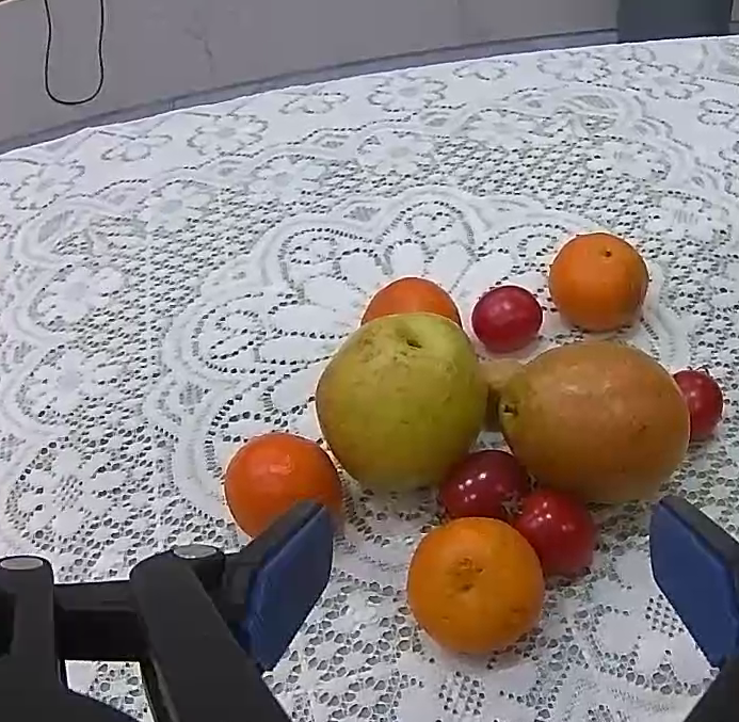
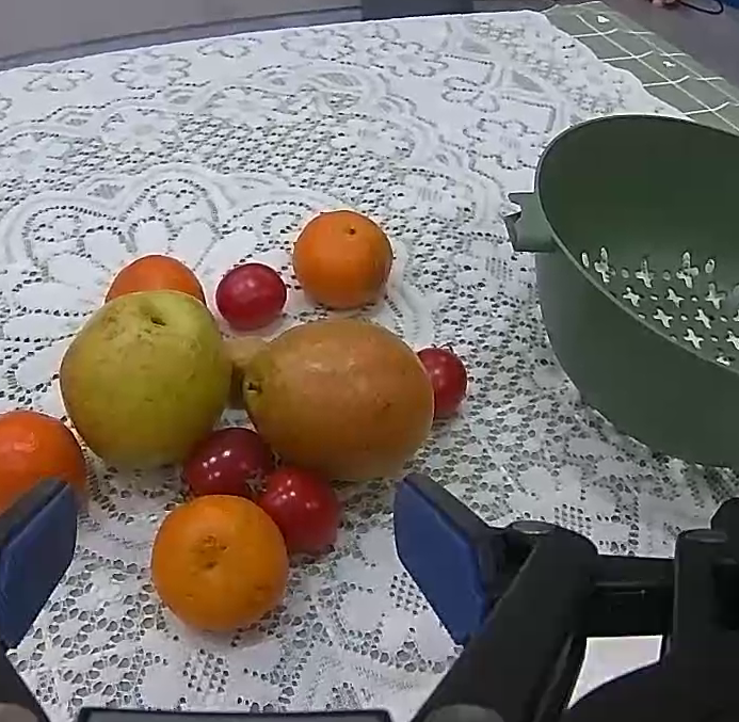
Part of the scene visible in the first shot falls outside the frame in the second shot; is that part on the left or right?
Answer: left
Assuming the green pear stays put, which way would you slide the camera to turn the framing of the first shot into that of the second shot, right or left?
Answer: right
